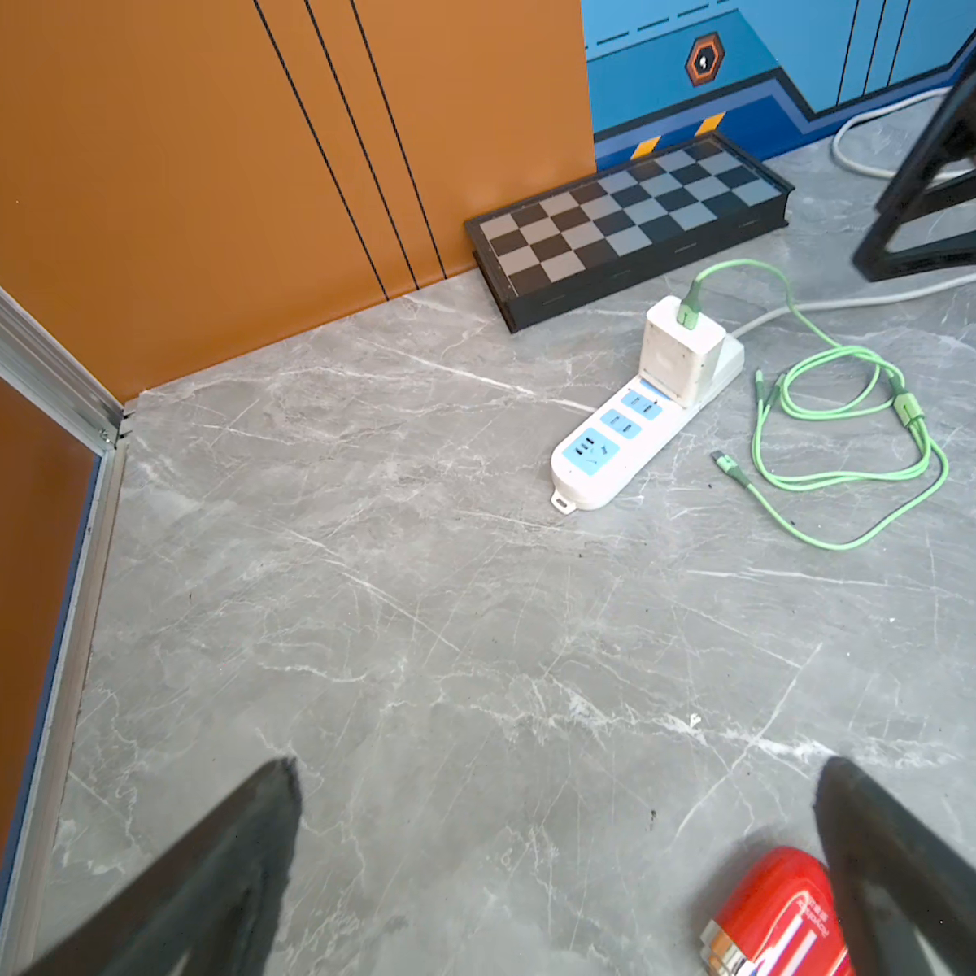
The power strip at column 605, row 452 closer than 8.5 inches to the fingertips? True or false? False
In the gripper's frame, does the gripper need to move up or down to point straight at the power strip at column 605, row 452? Down
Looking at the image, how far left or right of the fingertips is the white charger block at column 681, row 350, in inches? 3.4 inches right
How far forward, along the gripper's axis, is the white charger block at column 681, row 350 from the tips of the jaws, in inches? Roughly 12.6 inches
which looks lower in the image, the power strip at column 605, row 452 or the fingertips The fingertips
